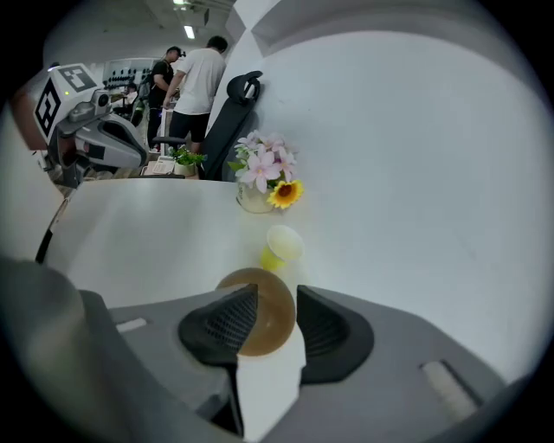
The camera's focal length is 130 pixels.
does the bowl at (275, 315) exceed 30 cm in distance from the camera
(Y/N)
N
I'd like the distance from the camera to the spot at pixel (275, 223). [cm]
about 35.6 cm
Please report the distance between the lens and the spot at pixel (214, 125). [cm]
about 68.2 cm
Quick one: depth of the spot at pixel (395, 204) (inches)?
about 6.2 in
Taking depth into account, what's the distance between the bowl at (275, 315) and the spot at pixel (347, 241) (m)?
about 0.177 m
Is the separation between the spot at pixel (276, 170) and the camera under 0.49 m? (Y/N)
Y
